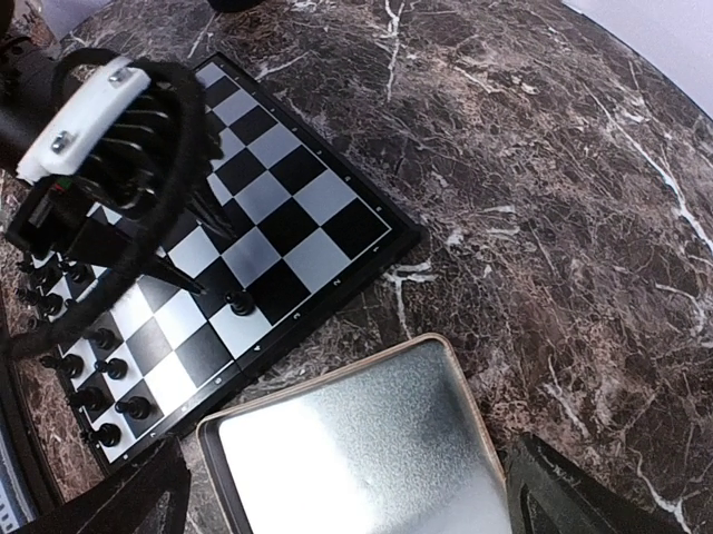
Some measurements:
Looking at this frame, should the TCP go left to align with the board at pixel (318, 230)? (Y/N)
Y
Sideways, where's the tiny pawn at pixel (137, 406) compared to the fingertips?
Close to 138 mm left.
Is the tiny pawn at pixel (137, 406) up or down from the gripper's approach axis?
To aim directly at the tiny pawn at pixel (137, 406), the end effector must shift, in its own frame, down.
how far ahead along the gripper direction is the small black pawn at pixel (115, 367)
111 mm forward.
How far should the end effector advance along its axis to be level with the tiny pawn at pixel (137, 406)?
Something like 92 mm.
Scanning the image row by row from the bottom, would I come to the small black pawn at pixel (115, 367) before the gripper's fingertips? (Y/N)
N.
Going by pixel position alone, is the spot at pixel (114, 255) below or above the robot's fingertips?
In the picture, the spot at pixel (114, 255) is above the robot's fingertips.
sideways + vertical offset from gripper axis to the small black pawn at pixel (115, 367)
Move the gripper 161 mm left and 73 mm down.
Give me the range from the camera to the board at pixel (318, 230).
Somewhere near 245 mm.
